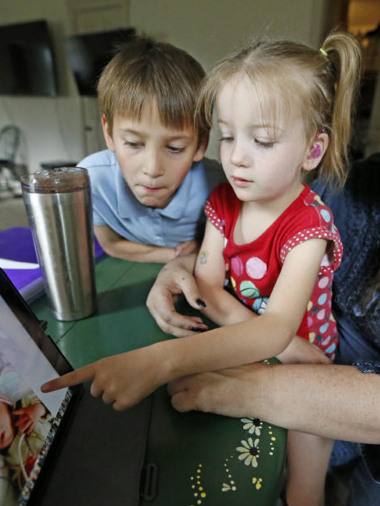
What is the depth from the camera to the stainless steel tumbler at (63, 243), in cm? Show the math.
Edge pixels: (54, 168), (70, 321)
True size across the view ≈ 29.6 cm
Size in the image = √((70 - 54)² + (321 - 168)²) = 154 px
Focal length ≈ 360 px
Depth = focal length × true size / size in the image = 360 × 29.6 / 154 = 69.2 cm
